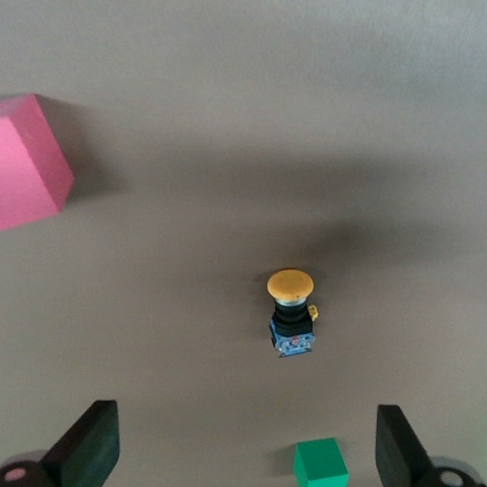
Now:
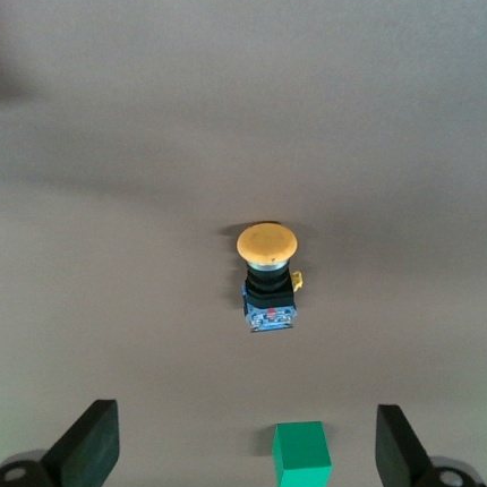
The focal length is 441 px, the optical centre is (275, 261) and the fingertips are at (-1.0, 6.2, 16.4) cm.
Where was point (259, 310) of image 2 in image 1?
[286, 338]
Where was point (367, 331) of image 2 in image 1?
[370, 351]
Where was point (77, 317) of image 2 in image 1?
[133, 355]
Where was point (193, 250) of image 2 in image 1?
[232, 294]
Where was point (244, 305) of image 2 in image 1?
[271, 335]
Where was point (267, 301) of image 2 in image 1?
[292, 330]
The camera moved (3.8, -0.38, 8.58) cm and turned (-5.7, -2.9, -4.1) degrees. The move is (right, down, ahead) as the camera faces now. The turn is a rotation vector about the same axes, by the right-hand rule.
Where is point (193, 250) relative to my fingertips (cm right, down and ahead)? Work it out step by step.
Match in image 1: (232, 294)
Lens distortion: small
Without the rotation = (232, 294) rotated by (5.7, 2.9, 4.1) degrees = (254, 248)
Disparity in x = 254 − 193 = 61 px
Pixels from centre = 254 − 275 = -21 px
Depth = (focal length × move right − pixels from centre × move ahead) / disparity = (441 × 3.8 − (-21) × 8.58) / 61 = (1675.8 − (-180.18)) / 61 = 1855.98 / 61 = 30.4 cm
Right of the camera = (x − centre x) × depth / focal length = (193 − 275) × 30.4 / 441 = -5.7 cm
Down from the camera = (y − centre y) × depth / focal length = (250 − 261) × 30.4 / 441 = -0.8 cm
Offset = (right, down, depth) − fingertips = (-5.7, -0.8, 30.4) − (-1.0, 6.2, 16.4) = (-4.7, -7.0, 14.0) cm
Between the fingers? no
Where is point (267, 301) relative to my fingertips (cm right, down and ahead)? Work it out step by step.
Match in image 1: (292, 330)
Lens distortion: small
Without the rotation = (292, 330) rotated by (5.7, 2.9, 4.1) degrees = (311, 288)
Disparity in x = 311 − 267 = 44 px
Pixels from centre = 311 − 275 = 36 px
Depth = (focal length × move right − pixels from centre × move ahead) / disparity = (441 × 3.8 − 36 × 8.58) / 44 = (1675.8 − 308.88) / 44 = 1366.92 / 44 = 31.1 cm
Right of the camera = (x − centre x) × depth / focal length = (267 − 275) × 31.1 / 441 = -0.6 cm
Down from the camera = (y − centre y) × depth / focal length = (301 − 261) × 31.1 / 441 = 2.8 cm
Offset = (right, down, depth) − fingertips = (-0.6, 2.8, 31.1) − (-1.0, 6.2, 16.4) = (0.4, -3.4, 14.7) cm
Between the fingers? no
